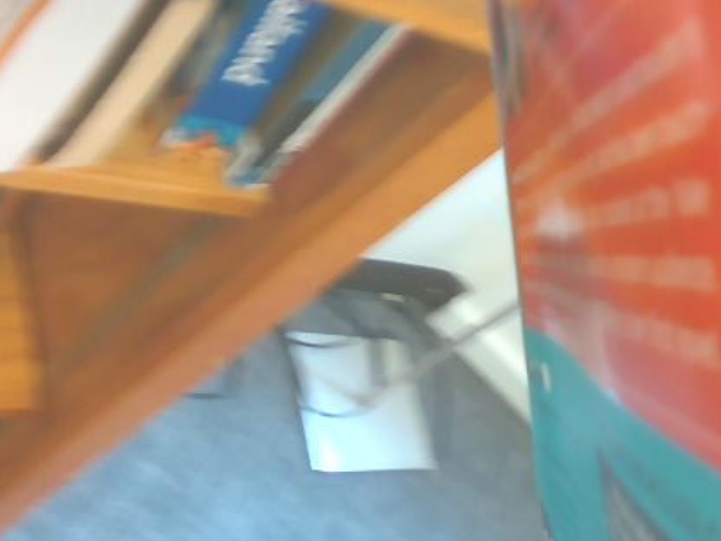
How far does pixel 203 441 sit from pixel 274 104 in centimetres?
94.1

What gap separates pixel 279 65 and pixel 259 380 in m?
1.030

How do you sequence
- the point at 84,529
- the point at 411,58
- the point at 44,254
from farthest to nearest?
the point at 84,529 → the point at 44,254 → the point at 411,58

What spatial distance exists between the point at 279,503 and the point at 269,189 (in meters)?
0.924

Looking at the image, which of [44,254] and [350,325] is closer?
[44,254]

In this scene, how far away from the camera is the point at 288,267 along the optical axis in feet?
1.788

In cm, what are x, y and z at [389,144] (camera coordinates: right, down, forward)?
(1.3, -5.7, 47.8)

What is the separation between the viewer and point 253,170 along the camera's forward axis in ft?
1.816

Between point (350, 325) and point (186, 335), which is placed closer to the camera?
point (186, 335)

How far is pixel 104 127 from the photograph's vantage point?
501mm

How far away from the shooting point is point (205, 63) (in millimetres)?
485

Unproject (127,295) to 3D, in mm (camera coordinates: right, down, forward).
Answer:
(-155, 17, 710)

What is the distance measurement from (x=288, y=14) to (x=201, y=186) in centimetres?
12.5

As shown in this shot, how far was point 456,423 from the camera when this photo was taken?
1.678 metres

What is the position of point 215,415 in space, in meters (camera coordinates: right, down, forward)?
(-0.194, 0.194, 1.418)

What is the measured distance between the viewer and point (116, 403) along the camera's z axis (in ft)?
2.304

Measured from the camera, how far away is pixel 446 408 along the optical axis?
66.11 inches

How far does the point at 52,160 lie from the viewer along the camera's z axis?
20.17 inches

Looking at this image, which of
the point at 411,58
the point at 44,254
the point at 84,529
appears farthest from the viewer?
the point at 84,529

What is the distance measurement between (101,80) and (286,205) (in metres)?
0.124

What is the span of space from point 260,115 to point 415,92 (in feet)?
0.306

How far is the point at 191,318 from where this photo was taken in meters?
0.630
